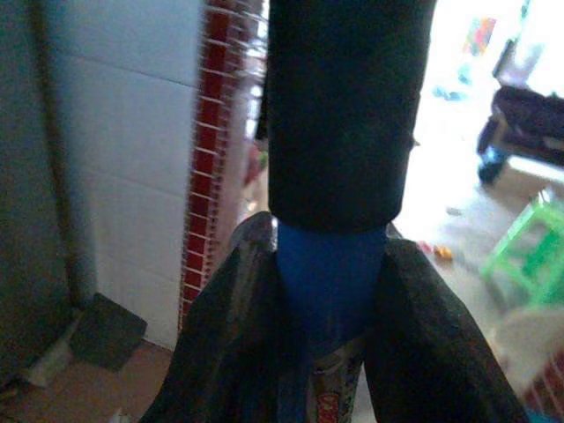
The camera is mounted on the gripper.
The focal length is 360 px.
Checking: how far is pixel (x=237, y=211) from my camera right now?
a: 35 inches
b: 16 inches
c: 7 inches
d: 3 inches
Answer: a
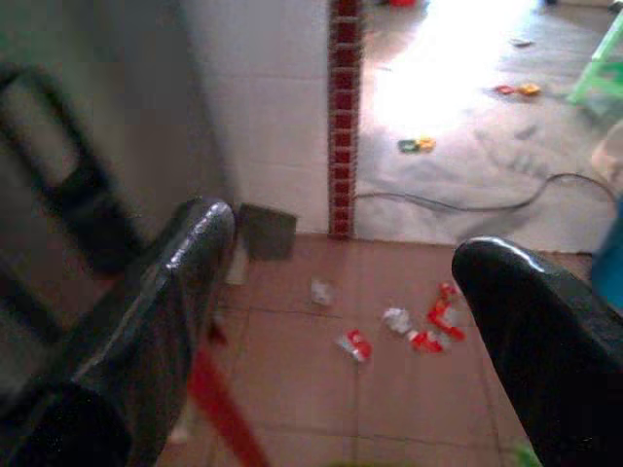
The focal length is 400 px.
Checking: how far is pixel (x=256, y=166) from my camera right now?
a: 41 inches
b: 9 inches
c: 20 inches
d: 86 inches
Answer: a
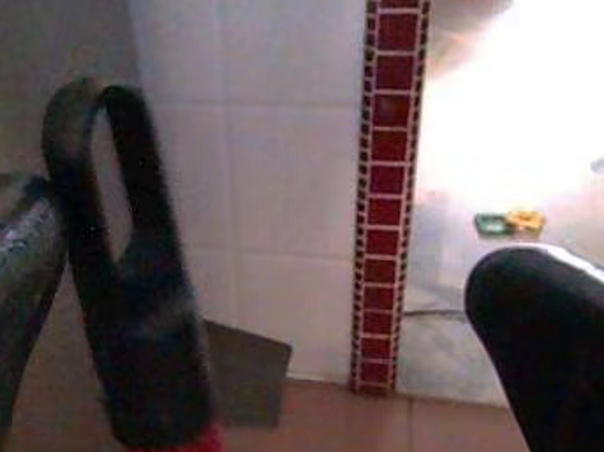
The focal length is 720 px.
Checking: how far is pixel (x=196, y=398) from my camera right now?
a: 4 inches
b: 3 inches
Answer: a
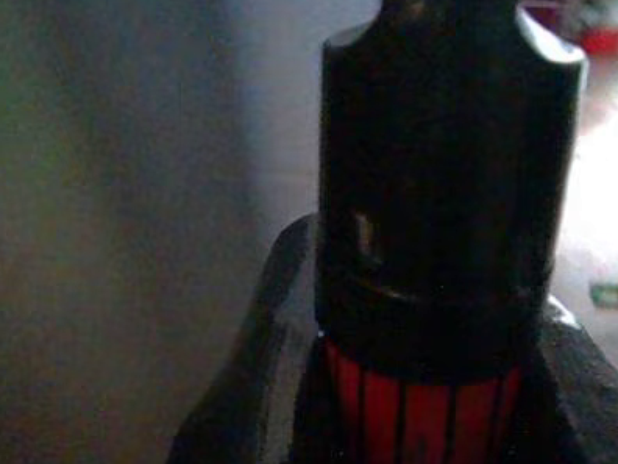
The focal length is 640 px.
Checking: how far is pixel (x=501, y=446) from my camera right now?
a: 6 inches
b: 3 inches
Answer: b
